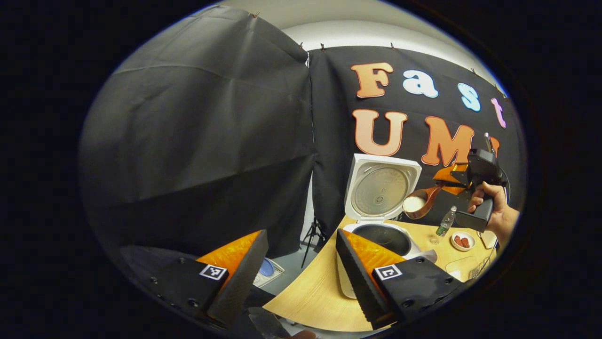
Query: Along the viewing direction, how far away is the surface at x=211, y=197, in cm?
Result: 45.0 centimeters
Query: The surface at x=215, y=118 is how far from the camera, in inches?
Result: 16.1 inches
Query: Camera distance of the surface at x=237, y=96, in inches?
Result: 18.4 inches
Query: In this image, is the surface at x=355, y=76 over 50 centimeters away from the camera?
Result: Yes
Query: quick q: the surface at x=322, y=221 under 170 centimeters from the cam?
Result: Yes
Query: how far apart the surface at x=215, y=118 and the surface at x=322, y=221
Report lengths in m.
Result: 1.216 meters
